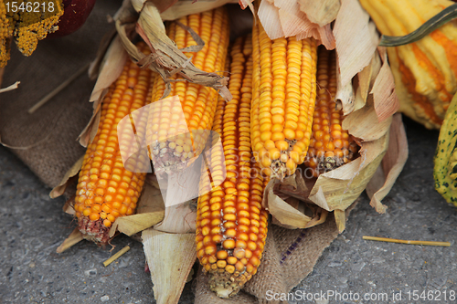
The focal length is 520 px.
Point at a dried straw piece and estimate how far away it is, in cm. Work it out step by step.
Position in the image: (406, 241)
Edges: (362, 237), (450, 245)
Apparent span = sqrt((450 - 362)^2 + (245 - 237)^2) = 88 px
Actual span ≈ 6.4 cm
Distance from the camera = focal length * actual span / apparent span = 520 * 6.4 / 88 = 37.8 cm
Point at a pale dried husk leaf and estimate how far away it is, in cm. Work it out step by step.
Position in the image: (102, 86)
Edges: (83, 146), (120, 39)
Apparent span = sqrt((120 - 83)^2 + (146 - 39)^2) = 113 px
Actual span ≈ 8.7 cm
Distance from the camera = focal length * actual span / apparent span = 520 * 8.7 / 113 = 40.0 cm
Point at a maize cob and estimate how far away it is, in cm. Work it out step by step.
Position in the image: (238, 190)
Edges: (227, 296), (241, 38)
Apparent span = sqrt((241 - 227)^2 + (296 - 38)^2) = 258 px
Actual span ≈ 16.6 cm
Distance from the camera = focal length * actual span / apparent span = 520 * 16.6 / 258 = 33.5 cm
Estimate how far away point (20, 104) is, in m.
0.450
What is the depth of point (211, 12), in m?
0.419
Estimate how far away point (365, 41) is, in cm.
38.3
